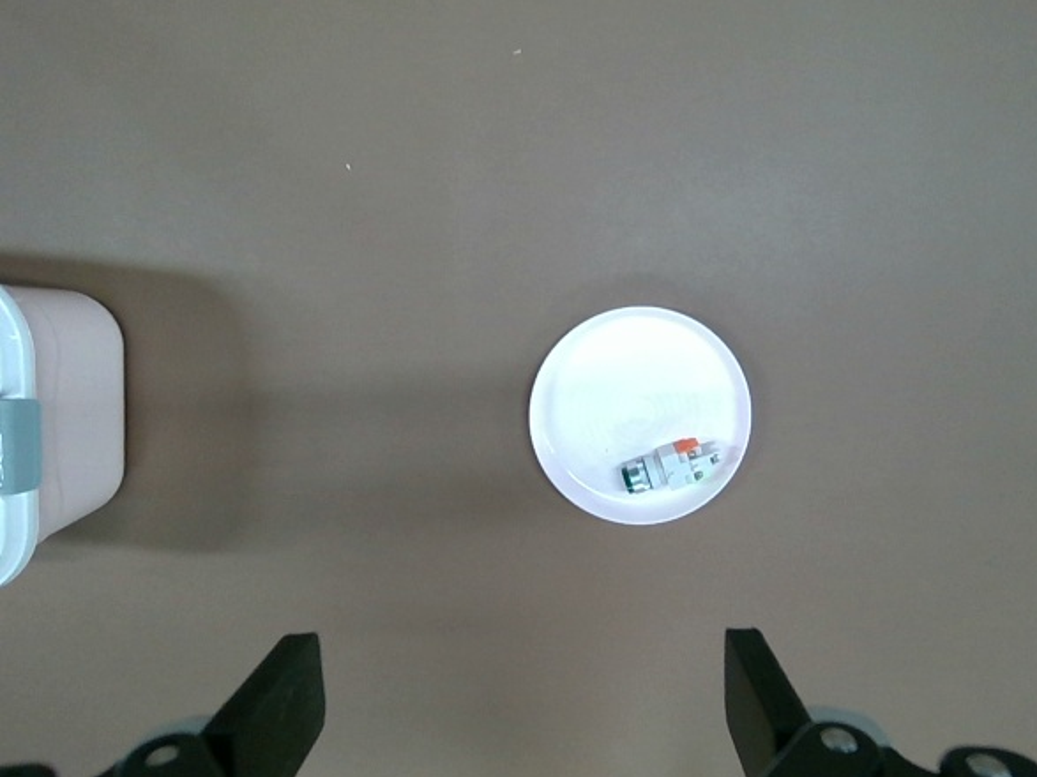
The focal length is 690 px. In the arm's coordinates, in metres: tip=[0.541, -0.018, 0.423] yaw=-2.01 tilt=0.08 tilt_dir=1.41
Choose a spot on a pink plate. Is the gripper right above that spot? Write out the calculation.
Pink plate: at (619, 385)
Going straight down, the gripper lands at: (588, 396)
Offset right in the picture ≈ 0.027 m
Offset up in the picture ≈ 0.009 m
Picture right, in the arm's axes = (cos(yaw), sin(yaw)) = (cos(-2.01), sin(-2.01)) = (-0.425, -0.905)
Picture up, in the arm's axes = (-sin(yaw), cos(yaw)) = (0.905, -0.425)
Move = offset right × picture right + offset up × picture up = 0.027 × (-0.425, -0.905) + 0.009 × (0.905, -0.425) = (-0.003, -0.028) m
New position = tip + move = (0.541, -0.018) + (-0.003, -0.028) = (0.538, -0.046) m
Distance to move = √((-0.003)² + (-0.028)²) = 0.028 m
Lined up (within 0.02 m)? 0.028 ≥ 0.02, so no
